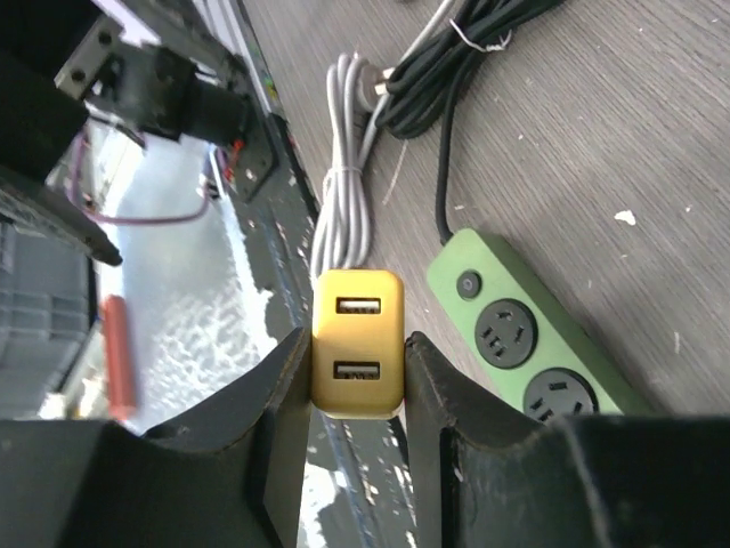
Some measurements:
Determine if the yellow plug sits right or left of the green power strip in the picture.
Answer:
Left.
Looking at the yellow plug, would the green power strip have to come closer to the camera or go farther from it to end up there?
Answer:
Closer.
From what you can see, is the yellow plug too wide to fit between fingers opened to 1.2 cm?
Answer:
Yep.
